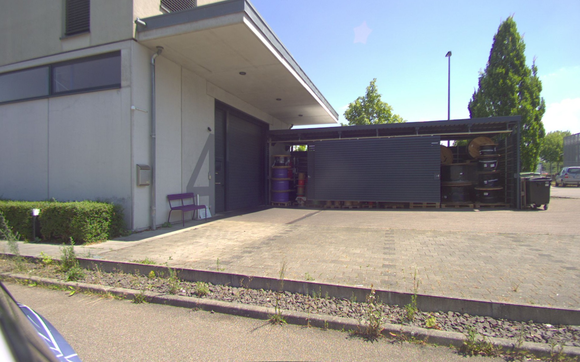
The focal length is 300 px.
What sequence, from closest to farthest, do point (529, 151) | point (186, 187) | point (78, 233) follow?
point (78, 233)
point (186, 187)
point (529, 151)

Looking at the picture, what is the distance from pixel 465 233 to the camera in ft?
22.6

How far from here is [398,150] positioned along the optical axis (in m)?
12.9

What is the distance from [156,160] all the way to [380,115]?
55.2 feet

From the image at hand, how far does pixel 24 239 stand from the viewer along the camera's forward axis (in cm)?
697

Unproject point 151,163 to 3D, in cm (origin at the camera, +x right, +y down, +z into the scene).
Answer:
(-350, -41, 786)

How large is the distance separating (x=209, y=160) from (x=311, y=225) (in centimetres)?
444

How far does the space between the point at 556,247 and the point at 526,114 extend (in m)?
12.5

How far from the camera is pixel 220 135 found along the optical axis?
12.0m

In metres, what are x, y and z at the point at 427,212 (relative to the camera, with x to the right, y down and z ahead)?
(5.37, 1.21, 11.37)

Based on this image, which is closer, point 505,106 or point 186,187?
point 186,187

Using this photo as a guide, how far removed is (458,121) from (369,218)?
19.5 ft

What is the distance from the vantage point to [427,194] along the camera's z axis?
12552 mm

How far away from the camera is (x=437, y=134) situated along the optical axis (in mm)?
12474

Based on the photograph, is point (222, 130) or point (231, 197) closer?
point (222, 130)

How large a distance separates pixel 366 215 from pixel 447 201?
14.7 ft

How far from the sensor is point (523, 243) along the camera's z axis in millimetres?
5809

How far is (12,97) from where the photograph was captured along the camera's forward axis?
32.8ft

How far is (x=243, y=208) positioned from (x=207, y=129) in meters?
4.47

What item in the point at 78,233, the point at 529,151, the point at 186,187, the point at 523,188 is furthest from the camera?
the point at 529,151

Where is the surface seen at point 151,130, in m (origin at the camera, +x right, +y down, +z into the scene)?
(-3.52, -1.27, 7.89)

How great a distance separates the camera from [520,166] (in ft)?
37.9
